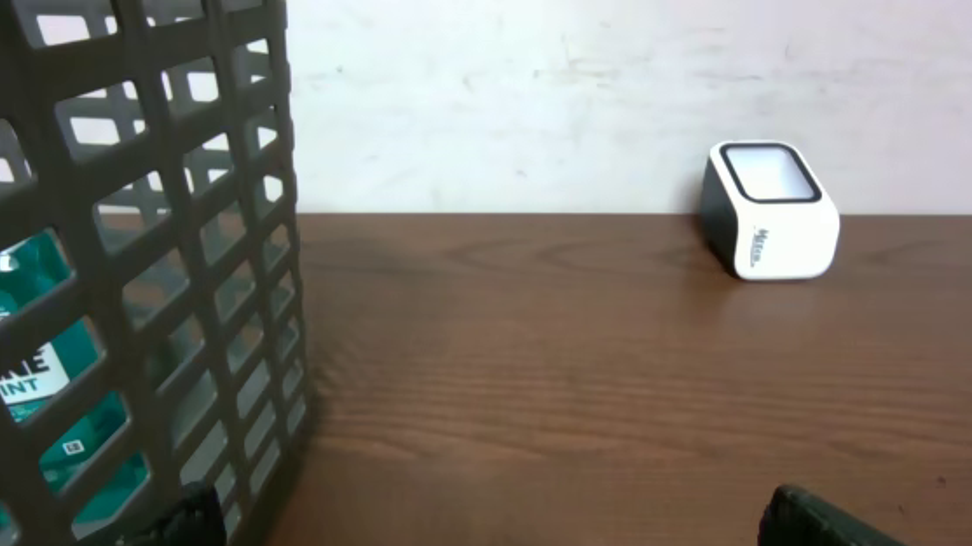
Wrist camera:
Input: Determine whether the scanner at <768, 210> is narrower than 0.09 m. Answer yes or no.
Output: no
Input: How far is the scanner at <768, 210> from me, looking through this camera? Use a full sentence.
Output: The scanner at <768, 210> is at a depth of 18.4 in.
